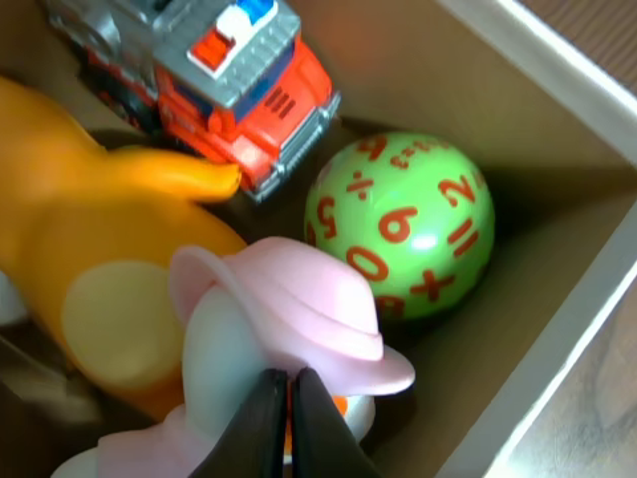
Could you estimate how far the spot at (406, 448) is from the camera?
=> It's roughly 12 centimetres from the lens.
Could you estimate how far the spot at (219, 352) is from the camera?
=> It's roughly 10 centimetres from the lens.
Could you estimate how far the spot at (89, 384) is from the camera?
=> It's roughly 17 centimetres from the lens.
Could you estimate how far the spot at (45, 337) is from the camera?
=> It's roughly 17 centimetres from the lens.
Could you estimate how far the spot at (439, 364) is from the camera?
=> It's roughly 14 centimetres from the lens.
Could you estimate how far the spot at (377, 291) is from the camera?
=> It's roughly 14 centimetres from the lens.
